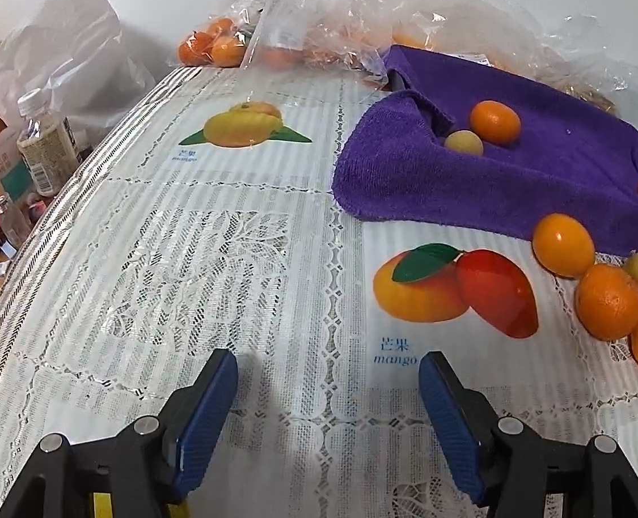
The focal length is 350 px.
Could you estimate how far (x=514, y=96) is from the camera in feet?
0.957

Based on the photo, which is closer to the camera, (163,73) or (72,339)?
(72,339)

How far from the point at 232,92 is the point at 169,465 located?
283 millimetres

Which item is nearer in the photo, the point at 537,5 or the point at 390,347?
the point at 390,347

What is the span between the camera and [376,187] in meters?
0.169

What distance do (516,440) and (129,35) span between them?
613mm

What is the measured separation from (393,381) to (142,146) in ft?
0.714

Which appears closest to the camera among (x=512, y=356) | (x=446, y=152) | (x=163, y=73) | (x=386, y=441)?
(x=386, y=441)

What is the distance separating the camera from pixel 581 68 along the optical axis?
298mm

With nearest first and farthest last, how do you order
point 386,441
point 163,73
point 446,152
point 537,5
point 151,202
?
point 386,441, point 446,152, point 151,202, point 537,5, point 163,73

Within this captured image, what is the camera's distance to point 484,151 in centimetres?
22.1

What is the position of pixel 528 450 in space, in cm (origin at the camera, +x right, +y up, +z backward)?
(4.7, -4.3, -5.9)

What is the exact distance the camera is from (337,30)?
0.288 meters

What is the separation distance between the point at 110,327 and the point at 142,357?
2.2cm

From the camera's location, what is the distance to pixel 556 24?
0.937 feet

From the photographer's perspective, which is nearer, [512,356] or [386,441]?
[386,441]

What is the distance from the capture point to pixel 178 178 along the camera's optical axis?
19.2 centimetres

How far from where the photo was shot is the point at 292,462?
10.1 cm

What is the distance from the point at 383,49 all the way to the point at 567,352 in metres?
0.293

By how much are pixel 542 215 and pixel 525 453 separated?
149 mm

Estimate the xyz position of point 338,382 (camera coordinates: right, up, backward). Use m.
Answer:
(0.007, -0.045, -0.120)

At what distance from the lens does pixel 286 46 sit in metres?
0.288

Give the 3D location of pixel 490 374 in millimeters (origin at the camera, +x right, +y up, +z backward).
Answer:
(70, -47, -124)
